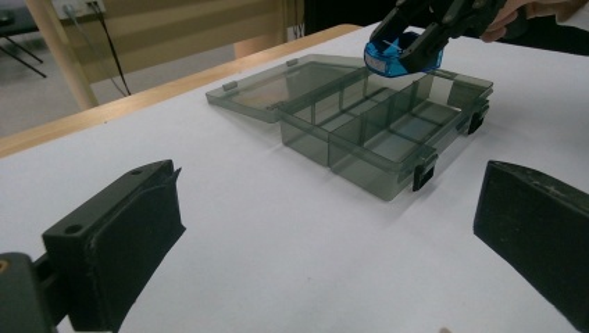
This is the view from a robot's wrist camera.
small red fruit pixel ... No small red fruit in view.
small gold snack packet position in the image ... Small gold snack packet not visible.
pixel of the smoky grey compartment box ... [389, 147]
distance between the spot at [131, 158] and the small blue translucent case at [399, 53] ... 28.0 cm.
